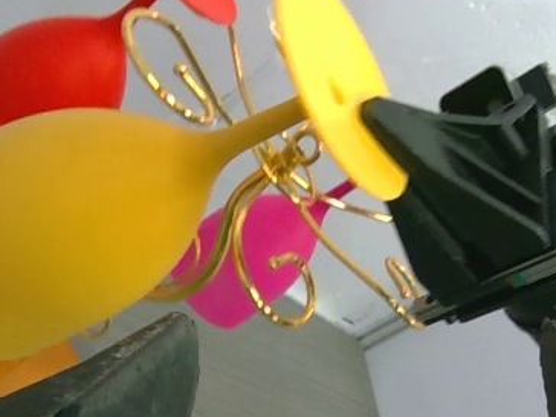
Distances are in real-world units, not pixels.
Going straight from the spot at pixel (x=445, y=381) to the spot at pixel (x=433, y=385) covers 22 millimetres.
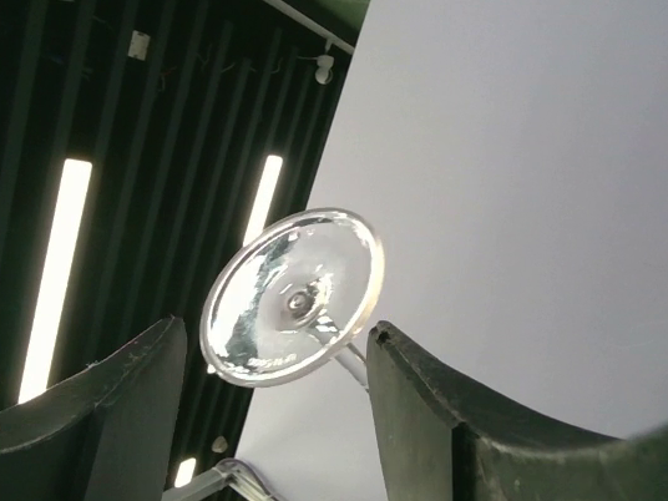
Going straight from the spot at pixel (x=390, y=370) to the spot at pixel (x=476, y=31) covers 807 millimetres.
